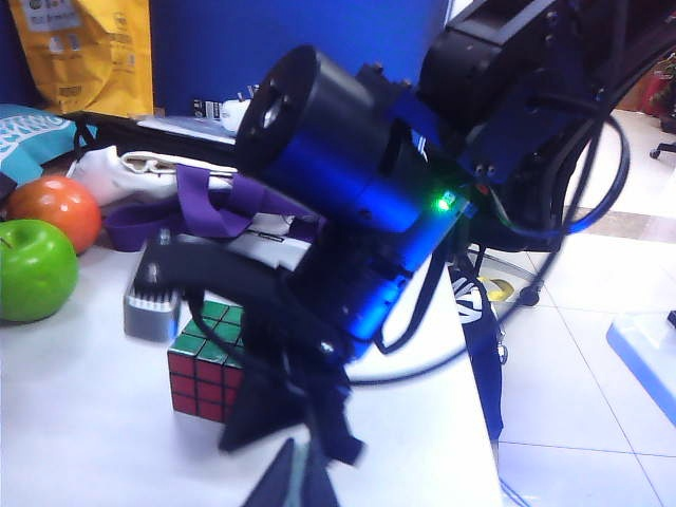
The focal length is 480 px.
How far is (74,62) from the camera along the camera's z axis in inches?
24.23

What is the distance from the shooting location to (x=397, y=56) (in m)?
0.709

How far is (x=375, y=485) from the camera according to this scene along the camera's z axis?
310mm

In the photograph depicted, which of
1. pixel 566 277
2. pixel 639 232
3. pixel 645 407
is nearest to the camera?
pixel 645 407

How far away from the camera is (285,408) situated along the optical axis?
0.267 metres

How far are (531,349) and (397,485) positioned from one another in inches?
58.62

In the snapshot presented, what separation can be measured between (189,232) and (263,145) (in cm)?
30.5

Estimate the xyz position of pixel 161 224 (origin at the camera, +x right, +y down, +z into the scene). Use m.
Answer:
(-0.186, -0.031, 0.482)

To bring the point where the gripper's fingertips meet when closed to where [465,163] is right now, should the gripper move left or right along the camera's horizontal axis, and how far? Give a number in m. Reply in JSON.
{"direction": "right", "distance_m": 0.062}

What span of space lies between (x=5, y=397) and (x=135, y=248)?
7.52 inches

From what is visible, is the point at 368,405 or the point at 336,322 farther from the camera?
the point at 368,405

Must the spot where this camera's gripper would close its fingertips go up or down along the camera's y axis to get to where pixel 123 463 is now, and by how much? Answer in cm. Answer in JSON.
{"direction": "down", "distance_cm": 9.2}

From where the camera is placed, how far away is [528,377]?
1544mm

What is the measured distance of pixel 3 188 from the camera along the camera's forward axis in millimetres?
425

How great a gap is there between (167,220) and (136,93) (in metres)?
0.248

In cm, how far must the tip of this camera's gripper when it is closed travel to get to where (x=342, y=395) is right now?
13.5

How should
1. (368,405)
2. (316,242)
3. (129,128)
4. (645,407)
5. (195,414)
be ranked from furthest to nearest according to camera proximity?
1. (645,407)
2. (129,128)
3. (368,405)
4. (195,414)
5. (316,242)

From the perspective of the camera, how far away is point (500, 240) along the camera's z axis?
1371 millimetres

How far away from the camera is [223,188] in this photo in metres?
0.489

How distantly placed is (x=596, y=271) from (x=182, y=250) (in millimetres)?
2264

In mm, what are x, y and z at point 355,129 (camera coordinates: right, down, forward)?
(3, -51, 195)

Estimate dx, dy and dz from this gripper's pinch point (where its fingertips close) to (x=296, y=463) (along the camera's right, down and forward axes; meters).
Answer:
(0.000, 0.000, -0.008)

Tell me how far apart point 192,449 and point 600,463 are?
1341 mm

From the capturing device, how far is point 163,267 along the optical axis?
22.1 centimetres

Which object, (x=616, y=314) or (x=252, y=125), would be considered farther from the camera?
(x=616, y=314)

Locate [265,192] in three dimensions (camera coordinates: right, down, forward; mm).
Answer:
(-86, -66, 505)

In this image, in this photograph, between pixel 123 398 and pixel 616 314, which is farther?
pixel 616 314
